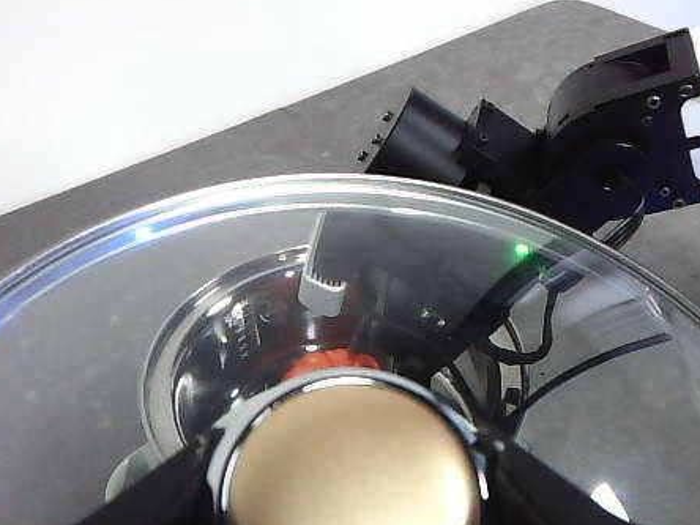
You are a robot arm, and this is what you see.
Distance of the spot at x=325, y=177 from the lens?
Approximately 227 millimeters.

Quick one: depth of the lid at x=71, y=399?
The lid at x=71, y=399 sits about 203 millimeters away.

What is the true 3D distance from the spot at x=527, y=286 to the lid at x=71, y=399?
~144 millimeters

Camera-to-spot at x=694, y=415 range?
The spot at x=694, y=415 sits about 198 millimeters away.

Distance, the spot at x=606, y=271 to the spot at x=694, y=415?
Best guess: 48 millimeters.

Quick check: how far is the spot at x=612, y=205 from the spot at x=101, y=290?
Around 271 millimeters, point to point.

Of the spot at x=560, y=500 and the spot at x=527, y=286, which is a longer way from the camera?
Probably the spot at x=527, y=286.

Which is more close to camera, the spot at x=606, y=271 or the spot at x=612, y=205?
The closer one is the spot at x=606, y=271.

